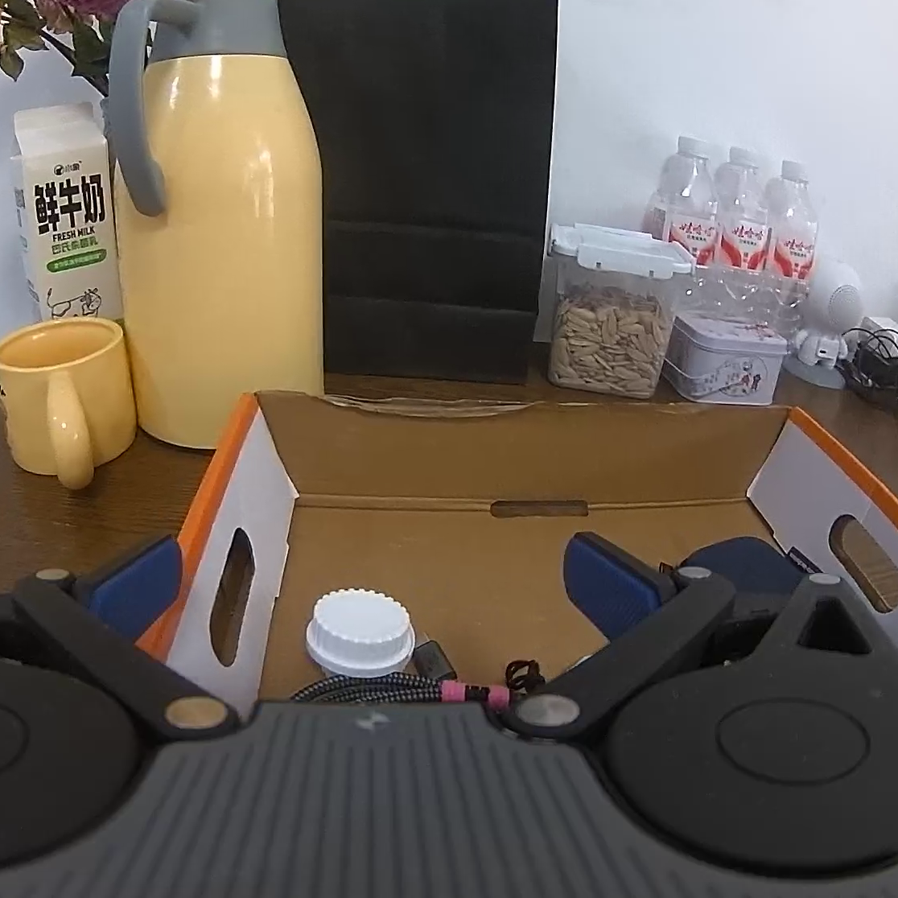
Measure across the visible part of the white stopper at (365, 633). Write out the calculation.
True size: about 4.1 cm
Edge pixels: (307, 626), (414, 640)
Size in pixels = sqrt((414 - 307)^2 + (640 - 626)^2) = 108 px
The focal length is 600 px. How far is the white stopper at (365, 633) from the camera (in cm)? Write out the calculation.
Depth = focal length * true size / size in pixels = 600 * 4.1 / 108 = 22.8 cm
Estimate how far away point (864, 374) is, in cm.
52.0
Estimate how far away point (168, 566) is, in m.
0.127
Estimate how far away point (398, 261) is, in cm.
47.4
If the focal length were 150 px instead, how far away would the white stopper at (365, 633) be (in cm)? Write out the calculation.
Depth = focal length * true size / size in pixels = 150 * 4.1 / 108 = 5.7 cm
